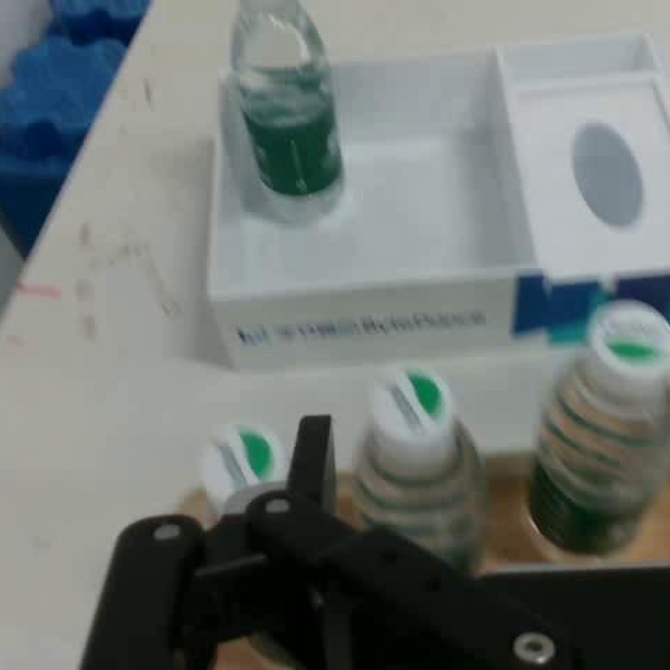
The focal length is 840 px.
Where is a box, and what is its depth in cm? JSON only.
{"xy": [528, 191], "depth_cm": 51.3}
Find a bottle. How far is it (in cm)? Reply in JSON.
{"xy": [605, 454], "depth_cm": 35.3}
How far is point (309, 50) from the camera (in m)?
0.497
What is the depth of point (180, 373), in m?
0.551
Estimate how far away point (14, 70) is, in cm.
77.3
